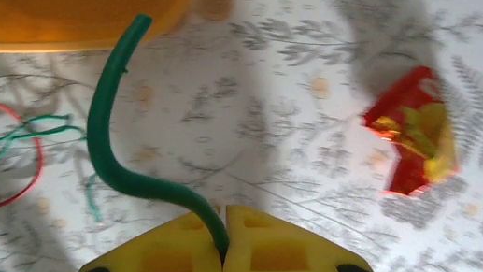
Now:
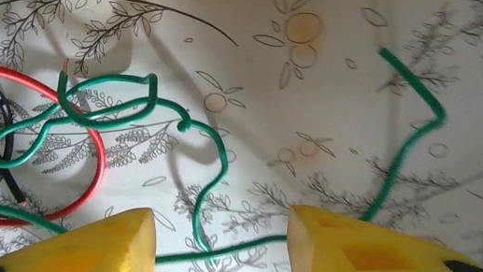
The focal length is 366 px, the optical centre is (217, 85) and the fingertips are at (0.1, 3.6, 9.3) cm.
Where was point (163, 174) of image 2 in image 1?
[72, 169]
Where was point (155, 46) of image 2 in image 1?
[71, 101]
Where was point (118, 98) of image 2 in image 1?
[49, 127]
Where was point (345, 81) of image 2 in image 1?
[164, 118]
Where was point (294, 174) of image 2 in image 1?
[142, 167]
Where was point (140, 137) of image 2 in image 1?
[60, 149]
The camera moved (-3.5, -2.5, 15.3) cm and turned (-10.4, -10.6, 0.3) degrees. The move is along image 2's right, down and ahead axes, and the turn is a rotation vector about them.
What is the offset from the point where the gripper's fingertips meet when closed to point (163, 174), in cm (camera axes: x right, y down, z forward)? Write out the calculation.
Same point in image 1: (72, 169)
Lens distortion: small
Without the rotation = (72, 169) rotated by (10.4, 10.6, -0.3) degrees = (149, 99)
Parallax in y = 99 − 174 = -75 px
Pixels from centre = 99 − 85 = 14 px
Depth = (focal length × move down − pixels from centre × move ahead) ÷ parallax = (366 × (-2.5) − 14 × 15.3) ÷ (-75) = (-915 − 214.2) ÷ (-75) = -1129.2 ÷ (-75) = 15.1 cm
Right of the camera = (x − centre x) × depth ÷ focal length = (163 − 217) × 15.1 ÷ 366 = -2.2 cm
Down from the camera = (y − centre y) × depth ÷ focal length = (174 − 85) × 15.1 ÷ 366 = 3.7 cm
Offset = (right, down, depth) − fingertips = (-2.2, 3.7, 15.1) − (0.1, 3.6, 9.3) = (-2.3, 0.1, 5.8) cm
If I closed now, would that point be between the fingertips? no
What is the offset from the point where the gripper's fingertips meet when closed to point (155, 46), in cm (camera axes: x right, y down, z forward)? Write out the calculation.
Same point in image 1: (71, 101)
Lens distortion: small
Without the rotation = (71, 101) rotated by (10.4, 10.6, -0.3) degrees = (144, 36)
Parallax in x = 144 − 155 = -11 px
Pixels from centre = 144 − 217 = -73 px
Depth = (focal length × move right − pixels from centre × move ahead) ÷ parallax = (366 × (-3.5) − (-73) × 15.3) ÷ (-11) = (-1281 − (-1116.9)) ÷ (-11) = -164.1 ÷ (-11) = 14.9 cm
Right of the camera = (x − centre x) × depth ÷ focal length = (155 − 217) × 14.9 ÷ 366 = -2.5 cm
Down from the camera = (y − centre y) × depth ÷ focal length = (46 − 85) × 14.9 ÷ 366 = -1.6 cm
Offset = (right, down, depth) − fingertips = (-2.5, -1.6, 14.9) − (0.1, 3.6, 9.3) = (-2.6, -5.2, 5.6) cm
If I closed now, would that point be between the fingertips? no
